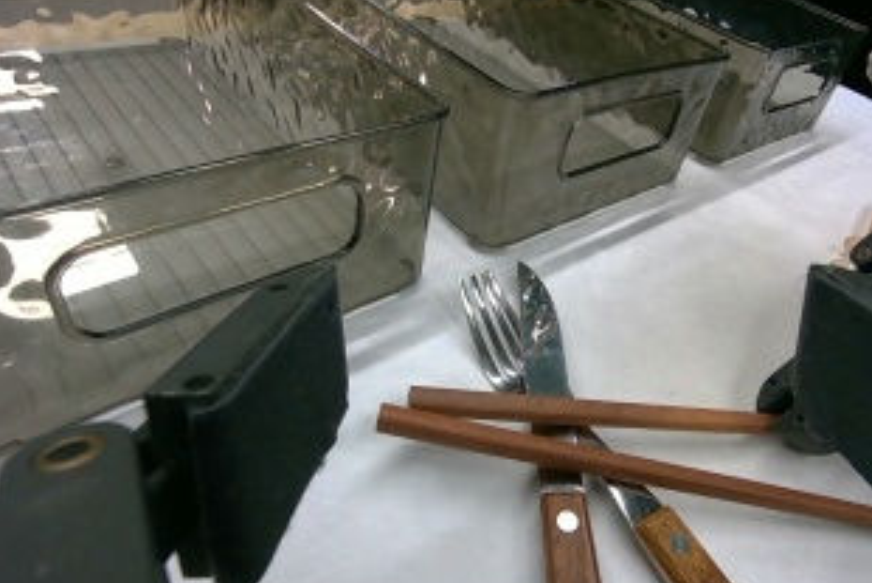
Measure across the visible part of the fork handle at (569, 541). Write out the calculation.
Real size ≈ 1.3 cm
Opposite edges: (544, 544), (591, 540)
Size in pixels = √((591 − 544)² + (544 − 540)²) = 47 px
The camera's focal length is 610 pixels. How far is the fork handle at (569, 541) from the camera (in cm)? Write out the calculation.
Distance = focal length × real size ÷ size in pixels = 610 × 1.3 ÷ 47 = 16.9 cm
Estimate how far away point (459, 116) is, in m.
0.248
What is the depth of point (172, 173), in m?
0.147
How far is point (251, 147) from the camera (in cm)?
29.3
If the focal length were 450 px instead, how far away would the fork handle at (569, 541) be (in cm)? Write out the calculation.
Distance = focal length × real size ÷ size in pixels = 450 × 1.3 ÷ 47 = 12.4 cm
